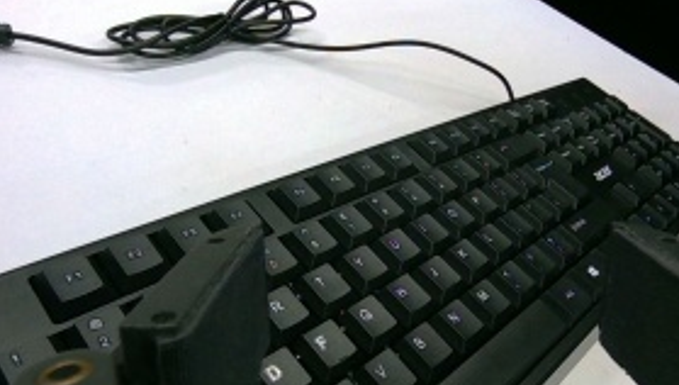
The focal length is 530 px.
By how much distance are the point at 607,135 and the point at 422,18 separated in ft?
0.635

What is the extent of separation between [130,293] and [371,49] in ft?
0.874

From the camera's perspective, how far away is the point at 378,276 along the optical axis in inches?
7.60

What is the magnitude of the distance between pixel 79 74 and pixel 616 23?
0.624 meters

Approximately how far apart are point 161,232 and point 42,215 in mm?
55

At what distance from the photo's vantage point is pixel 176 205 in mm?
227

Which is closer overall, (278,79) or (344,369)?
(344,369)

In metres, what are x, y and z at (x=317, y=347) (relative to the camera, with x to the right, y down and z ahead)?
(-0.007, 0.049, 0.166)

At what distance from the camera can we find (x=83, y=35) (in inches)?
12.15

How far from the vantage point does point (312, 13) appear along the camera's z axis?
36.8 cm

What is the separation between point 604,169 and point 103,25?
0.303 metres

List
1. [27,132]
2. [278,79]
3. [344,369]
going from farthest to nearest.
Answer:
[278,79]
[27,132]
[344,369]

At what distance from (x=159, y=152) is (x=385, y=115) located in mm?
133

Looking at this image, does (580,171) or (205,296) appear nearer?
(205,296)

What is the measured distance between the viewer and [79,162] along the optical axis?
234 mm

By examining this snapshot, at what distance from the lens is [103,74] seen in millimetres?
284

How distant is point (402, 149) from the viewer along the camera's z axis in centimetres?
26.1

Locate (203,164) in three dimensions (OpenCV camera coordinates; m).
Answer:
(-0.061, -0.012, 0.250)

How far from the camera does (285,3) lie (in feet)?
1.187

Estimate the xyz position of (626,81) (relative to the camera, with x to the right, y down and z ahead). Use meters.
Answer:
(0.266, -0.103, 0.468)

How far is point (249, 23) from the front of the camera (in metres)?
0.342

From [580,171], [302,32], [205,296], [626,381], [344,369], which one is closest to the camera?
[205,296]

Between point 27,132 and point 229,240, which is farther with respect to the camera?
point 27,132
